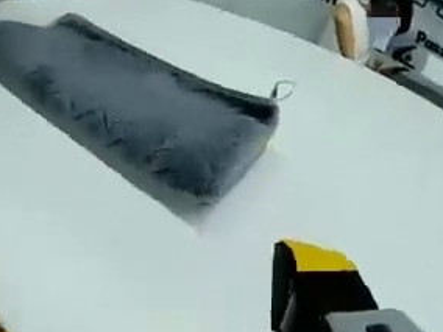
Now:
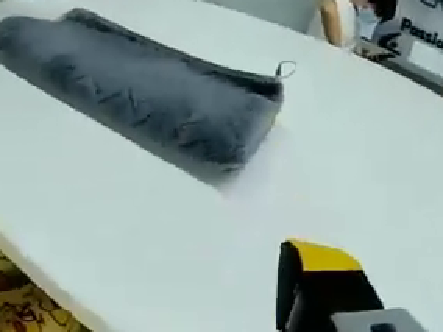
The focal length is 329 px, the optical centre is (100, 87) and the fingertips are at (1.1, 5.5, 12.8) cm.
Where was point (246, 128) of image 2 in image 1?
[228, 156]
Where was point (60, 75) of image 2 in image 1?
[39, 87]
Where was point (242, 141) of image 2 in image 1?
[220, 172]
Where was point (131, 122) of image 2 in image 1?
[105, 142]
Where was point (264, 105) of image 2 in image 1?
[255, 129]
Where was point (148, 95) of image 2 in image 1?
[124, 116]
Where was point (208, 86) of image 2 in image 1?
[194, 106]
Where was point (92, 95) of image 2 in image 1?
[67, 112]
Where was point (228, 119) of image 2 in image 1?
[203, 147]
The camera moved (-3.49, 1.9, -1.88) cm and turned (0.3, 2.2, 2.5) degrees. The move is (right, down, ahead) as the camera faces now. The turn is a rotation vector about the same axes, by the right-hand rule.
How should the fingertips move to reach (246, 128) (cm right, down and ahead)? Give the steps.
Same point in image 1: (228, 156)
Lens distortion: too large to triangulate
Estimated depth ≈ 27.7 cm
Right of the camera ≈ 13.3 cm
Down from the camera ≈ 3.7 cm
From the fingertips = (right, down, depth) − fingertips = (13.3, 3.7, 27.7) − (1.1, 5.5, 12.8) = (12.2, -1.8, 14.9) cm
Is that point where the fingertips would close? no
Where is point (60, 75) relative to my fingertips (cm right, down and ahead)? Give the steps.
Same point in image 1: (39, 87)
Lens distortion: small
Corrected for the turn = (39, 87) rotated by (-0.3, -2.2, -2.5) degrees = (26, 92)
Disparity in x = 26 − 60 = -34 px
Pixels from centre = 26 − 100 = -74 px
Depth = (focal length × move right − pixels from centre × move ahead) / disparity = (329 × (-3.49) − (-74) × (-1.88)) / (-34) = (-1148.21 − 139.12) / (-34) = -1287.33 / (-34) = 37.9 cm
Right of the camera = (x − centre x) × depth / focal length = (60 − 100) × 37.9 / 329 = -4.6 cm
Down from the camera = (y − centre y) × depth / focal length = (75 − 87) × 37.9 / 329 = -1.4 cm
From the fingertips = (right, down, depth) − fingertips = (-4.6, -1.4, 37.9) − (1.1, 5.5, 12.8) = (-5.7, -6.9, 25.1) cm
Is that point where the fingertips would close? no
